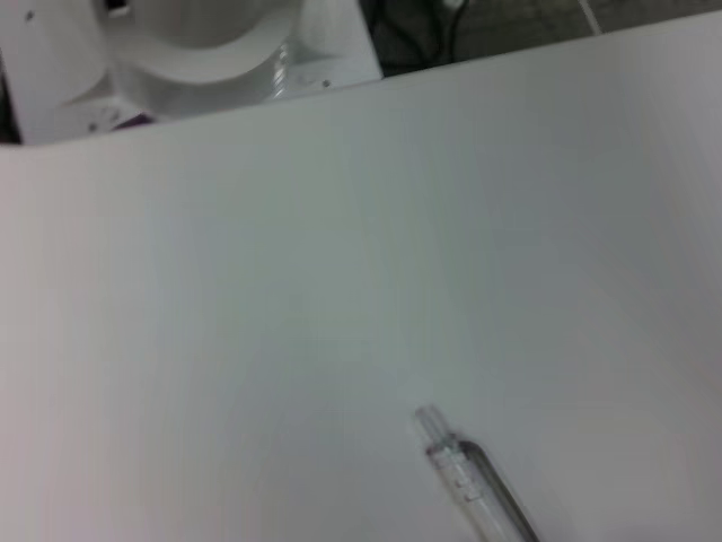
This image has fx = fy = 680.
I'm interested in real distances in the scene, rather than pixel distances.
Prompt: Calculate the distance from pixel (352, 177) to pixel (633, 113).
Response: 111 mm

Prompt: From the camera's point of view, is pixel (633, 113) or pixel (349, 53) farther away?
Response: pixel (349, 53)

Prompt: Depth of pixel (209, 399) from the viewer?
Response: 201 mm

